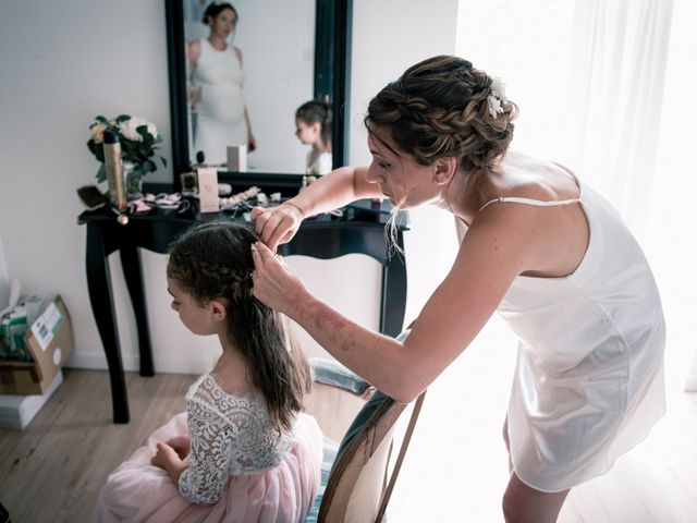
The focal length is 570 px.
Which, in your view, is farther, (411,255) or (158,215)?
(411,255)

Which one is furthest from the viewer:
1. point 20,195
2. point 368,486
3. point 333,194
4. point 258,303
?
point 20,195

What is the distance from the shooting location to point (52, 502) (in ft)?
5.66

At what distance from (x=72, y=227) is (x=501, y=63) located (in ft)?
5.49

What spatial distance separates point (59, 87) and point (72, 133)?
0.16 metres

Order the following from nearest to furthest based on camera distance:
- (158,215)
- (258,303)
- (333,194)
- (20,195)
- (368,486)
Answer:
(368,486)
(258,303)
(333,194)
(158,215)
(20,195)

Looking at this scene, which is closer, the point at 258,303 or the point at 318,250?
the point at 258,303

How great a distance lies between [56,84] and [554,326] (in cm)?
179

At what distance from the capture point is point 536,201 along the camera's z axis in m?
0.99

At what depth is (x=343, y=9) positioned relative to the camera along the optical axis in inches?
72.9

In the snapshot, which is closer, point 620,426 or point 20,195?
point 620,426

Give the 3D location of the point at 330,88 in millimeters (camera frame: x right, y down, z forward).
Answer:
(-61, -582, 1935)

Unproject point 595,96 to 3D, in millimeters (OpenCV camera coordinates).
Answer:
(852, -570, 1981)

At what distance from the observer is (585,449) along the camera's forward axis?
1.16m

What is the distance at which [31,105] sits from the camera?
1.98 meters

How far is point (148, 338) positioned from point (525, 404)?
157cm

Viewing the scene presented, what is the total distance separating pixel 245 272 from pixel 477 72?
0.56 m

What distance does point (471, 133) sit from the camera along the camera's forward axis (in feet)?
3.22

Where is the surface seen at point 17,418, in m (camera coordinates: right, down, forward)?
(-1.16, 0.55, 2.01)

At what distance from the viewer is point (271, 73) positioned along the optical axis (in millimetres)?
1919

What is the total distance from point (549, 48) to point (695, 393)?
154 centimetres

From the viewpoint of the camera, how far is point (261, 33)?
1881 mm

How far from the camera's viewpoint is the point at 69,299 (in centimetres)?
228
